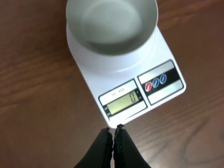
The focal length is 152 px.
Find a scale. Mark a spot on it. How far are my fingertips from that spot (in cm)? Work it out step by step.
Where the fingertips would meet: at (112, 137), depth ≈ 9.5 cm
Scale: at (118, 81), depth ≈ 25.2 cm
Ahead = object depth - fingertip depth = 25.2 - 9.5 = 15.7 cm
Right of the fingertips ≈ 0.7 cm
Down from the fingertips ≈ -3.7 cm
Total distance = √(ahead² + right² + down²) = √(15.7² + 0.7² + (-3.7)²) = 16.1 cm
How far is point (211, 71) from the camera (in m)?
0.284
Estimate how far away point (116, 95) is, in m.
0.252
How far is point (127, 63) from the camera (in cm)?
22.9
